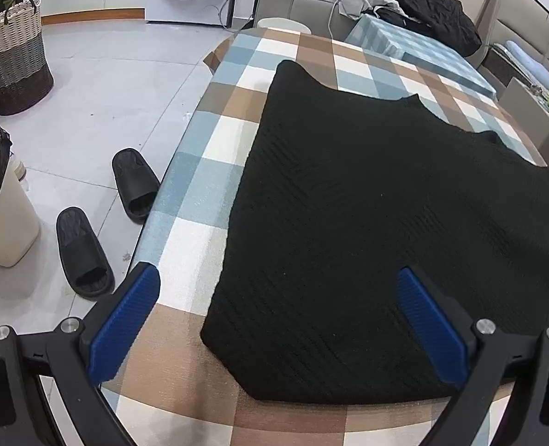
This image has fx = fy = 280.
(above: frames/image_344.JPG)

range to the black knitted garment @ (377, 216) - 22.2 cm
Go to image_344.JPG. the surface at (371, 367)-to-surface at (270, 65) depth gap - 24.3 cm
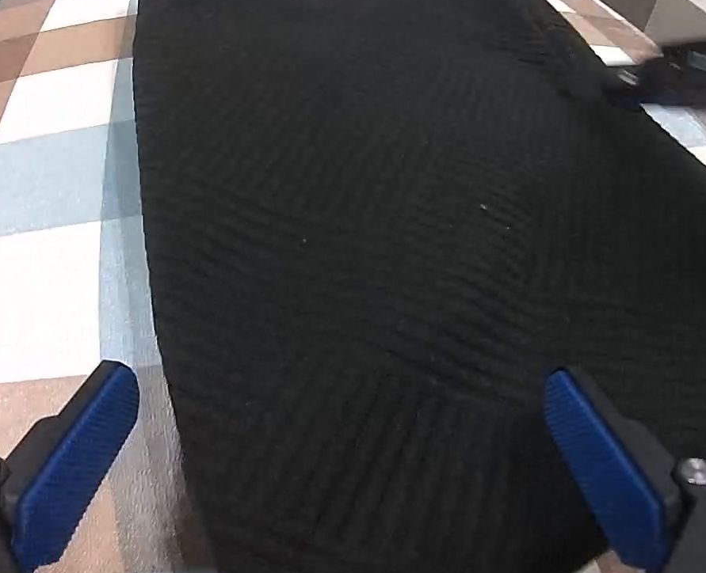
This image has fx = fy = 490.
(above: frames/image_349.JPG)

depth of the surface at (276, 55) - 23.7 cm
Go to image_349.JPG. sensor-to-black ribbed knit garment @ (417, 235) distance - 18.0 cm
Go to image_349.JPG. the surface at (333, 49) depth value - 24.9 cm
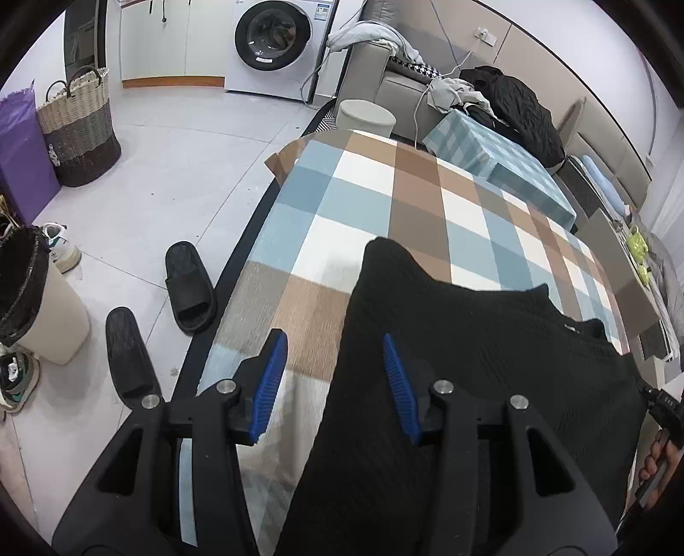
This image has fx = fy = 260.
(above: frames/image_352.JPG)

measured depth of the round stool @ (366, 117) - 114.2 cm
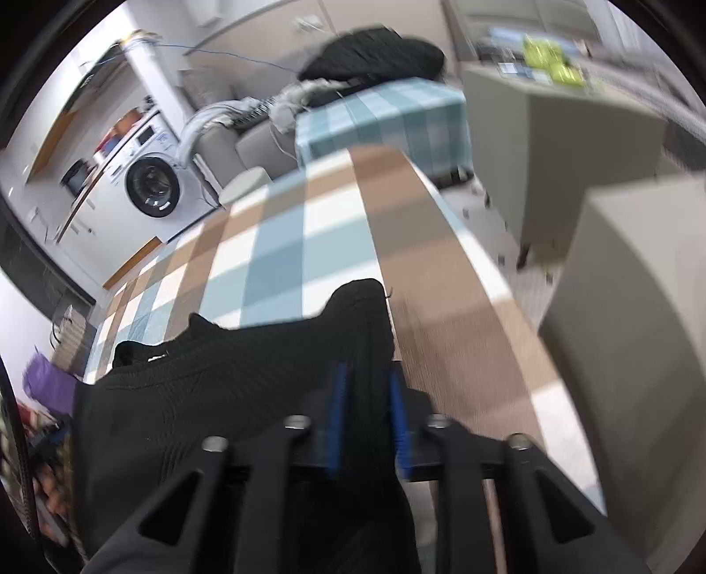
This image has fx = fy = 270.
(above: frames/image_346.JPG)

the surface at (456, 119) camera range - 69.6 cm
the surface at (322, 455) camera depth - 6.7 cm
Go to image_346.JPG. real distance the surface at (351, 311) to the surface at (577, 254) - 17.5 cm
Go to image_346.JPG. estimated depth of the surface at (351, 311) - 17.4 cm
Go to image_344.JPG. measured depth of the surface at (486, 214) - 25.3 cm
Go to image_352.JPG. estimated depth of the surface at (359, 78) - 122.4 cm
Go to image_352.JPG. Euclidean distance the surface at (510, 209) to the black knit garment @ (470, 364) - 33.2 cm
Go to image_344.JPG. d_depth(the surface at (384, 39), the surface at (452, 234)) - 80.3 cm
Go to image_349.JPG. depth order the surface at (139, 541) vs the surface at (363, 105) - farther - the surface at (363, 105)
